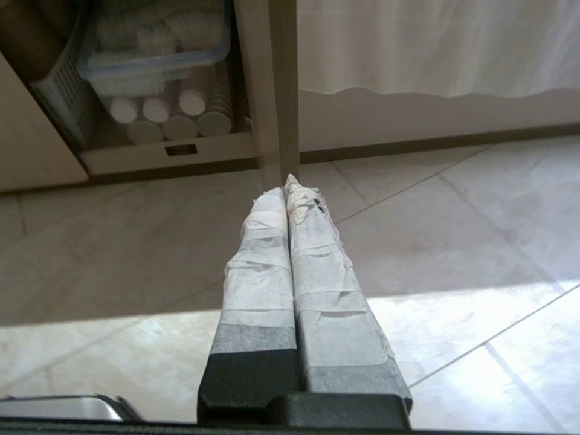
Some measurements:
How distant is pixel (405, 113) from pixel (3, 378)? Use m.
~0.964 m
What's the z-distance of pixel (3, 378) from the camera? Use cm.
~68.5 cm
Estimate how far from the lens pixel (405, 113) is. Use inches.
~33.7 in
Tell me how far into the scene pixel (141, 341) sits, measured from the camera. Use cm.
~72.0 cm
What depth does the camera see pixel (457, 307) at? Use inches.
~29.7 in
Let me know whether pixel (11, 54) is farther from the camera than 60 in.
no
